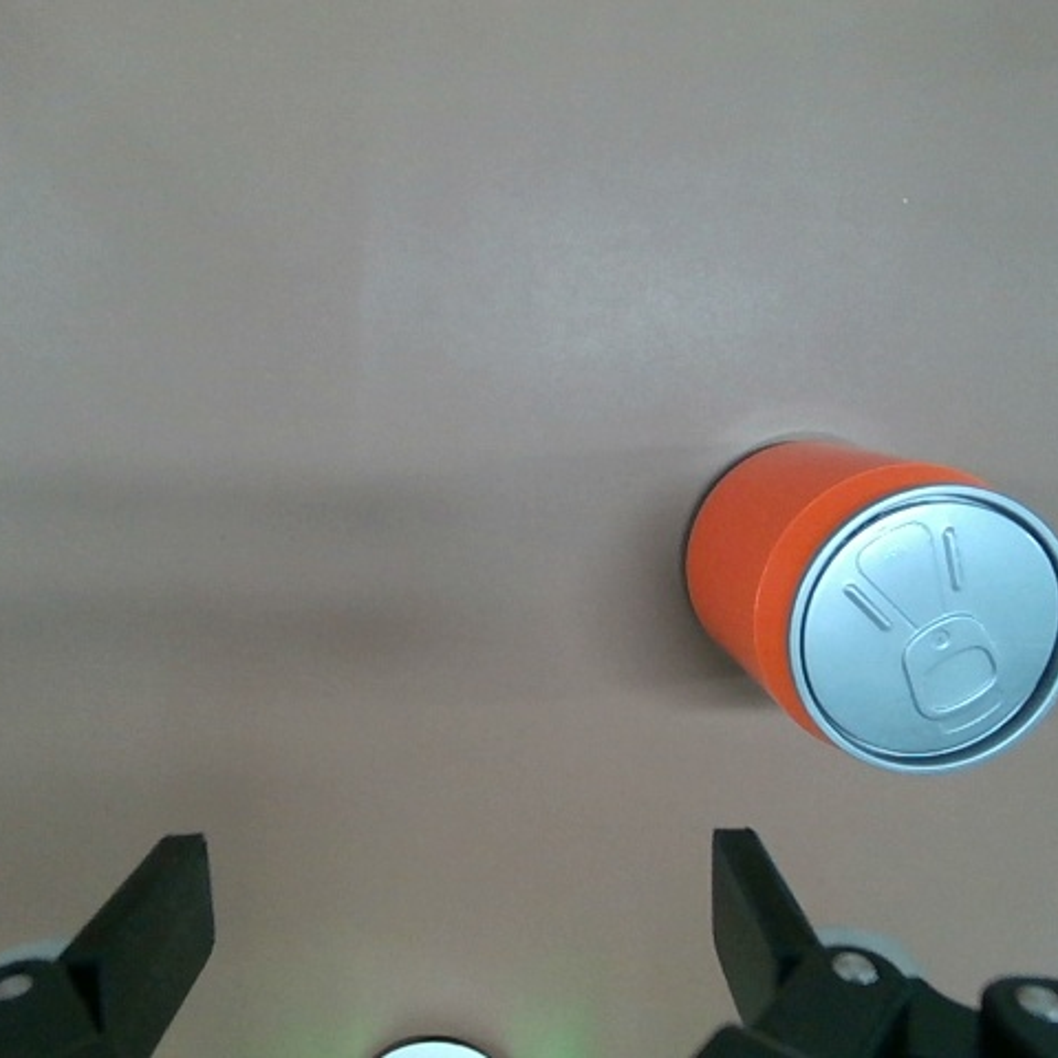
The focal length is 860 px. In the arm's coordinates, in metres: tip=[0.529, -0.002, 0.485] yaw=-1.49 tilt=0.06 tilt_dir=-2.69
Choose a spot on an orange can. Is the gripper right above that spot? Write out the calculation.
Orange can: pixel (898, 600)
Spot straight below the gripper: (485, 503)
Gap right in the picture ≈ 0.223 m
Gap up in the picture ≈ -0.029 m
Picture right, in the arm's axes = (cos(yaw), sin(yaw)) = (cos(-1.49), sin(-1.49)) = (0.081, -0.997)
Picture up, in the arm's axes = (-sin(yaw), cos(yaw)) = (0.997, 0.081)
Move = gap right · picture right + gap up · picture up = 0.223 · (0.081, -0.997) + (-0.029) · (0.997, 0.081) = (-0.011, -0.225) m
Target = tip + move = (0.529, -0.002) + (-0.011, -0.225) = (0.518, -0.227) m
Distance to move = √((-0.011)² + (-0.225)²) = 0.225 m
Lined up (within 0.02 m)? 0.225 ≥ 0.02, so no
